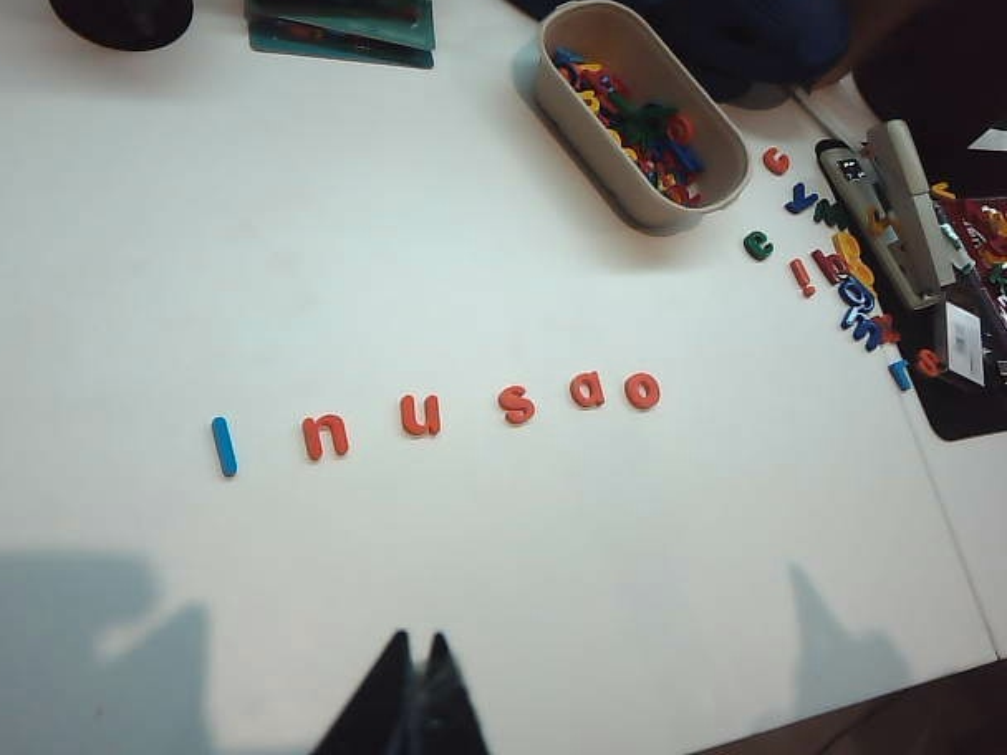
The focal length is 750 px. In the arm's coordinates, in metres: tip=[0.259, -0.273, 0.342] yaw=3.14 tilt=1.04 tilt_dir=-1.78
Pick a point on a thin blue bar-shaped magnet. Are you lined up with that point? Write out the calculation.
Thin blue bar-shaped magnet: at (229, 464)
Going straight down, the gripper lands at: (241, 733)
Offset right in the picture ≈ -0.029 m
Offset up in the picture ≈ 0.125 m
Picture right, in the arm's axes = (cos(yaw), sin(yaw)) = (cos(3.14), sin(3.14)) = (-1.000, 0.002)
Picture up, in the arm's axes = (-sin(yaw), cos(yaw)) = (-0.002, -1.000)
Move = offset right × picture right + offset up × picture up = -0.029 × (-1.000, 0.002) + 0.125 × (-0.002, -1.000) = (0.029, -0.125) m
New position = tip + move = (0.259, -0.273) + (0.029, -0.125) = (0.288, -0.398) m
Distance to move = √(0.029² + (-0.125)²) = 0.128 m
Lined up (within 0.02 m)? 0.128 ≥ 0.02, so no
